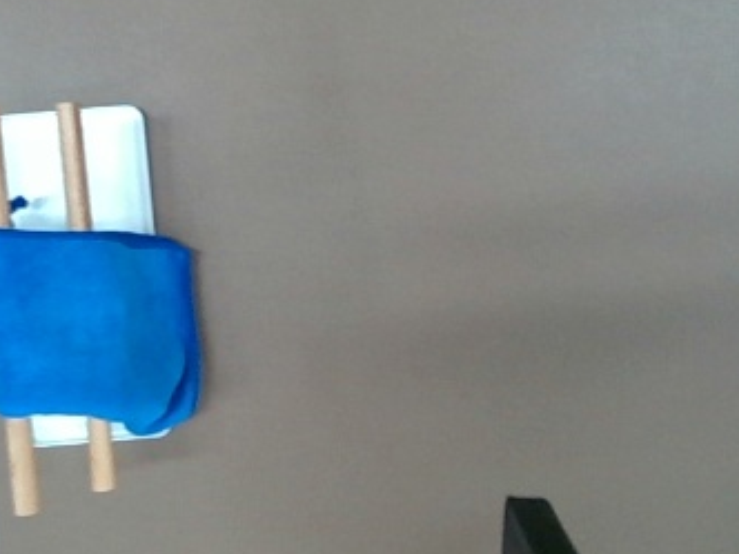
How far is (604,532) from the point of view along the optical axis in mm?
685

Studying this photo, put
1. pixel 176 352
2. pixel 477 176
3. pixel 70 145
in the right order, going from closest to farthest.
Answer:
pixel 70 145, pixel 176 352, pixel 477 176

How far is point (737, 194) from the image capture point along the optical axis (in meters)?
0.662

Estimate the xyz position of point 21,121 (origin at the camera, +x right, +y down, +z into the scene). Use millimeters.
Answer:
(-247, -110, 589)

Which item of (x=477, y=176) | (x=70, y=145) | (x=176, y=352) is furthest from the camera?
(x=477, y=176)

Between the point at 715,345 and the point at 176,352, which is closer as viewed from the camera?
the point at 176,352

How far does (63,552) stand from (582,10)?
0.555 metres

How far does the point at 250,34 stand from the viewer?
606 mm

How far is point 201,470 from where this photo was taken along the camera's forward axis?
25.35 inches

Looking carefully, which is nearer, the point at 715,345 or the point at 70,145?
the point at 70,145

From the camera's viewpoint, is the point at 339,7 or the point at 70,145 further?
the point at 339,7

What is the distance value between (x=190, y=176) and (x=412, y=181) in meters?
0.162

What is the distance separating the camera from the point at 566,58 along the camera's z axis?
634 millimetres

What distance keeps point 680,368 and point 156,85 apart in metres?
0.443

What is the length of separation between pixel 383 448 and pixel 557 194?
228 millimetres

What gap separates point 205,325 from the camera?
0.630 metres

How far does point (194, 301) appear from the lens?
2.058 feet

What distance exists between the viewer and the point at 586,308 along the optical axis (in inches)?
25.98

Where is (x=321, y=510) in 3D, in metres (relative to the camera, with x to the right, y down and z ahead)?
(-0.037, 0.175, 0.658)

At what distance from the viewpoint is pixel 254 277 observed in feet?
2.066

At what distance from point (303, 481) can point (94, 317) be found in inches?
8.59

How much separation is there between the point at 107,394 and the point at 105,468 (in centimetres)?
4.6

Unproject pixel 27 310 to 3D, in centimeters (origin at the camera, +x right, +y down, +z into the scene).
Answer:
(-20.4, 2.0, 50.3)
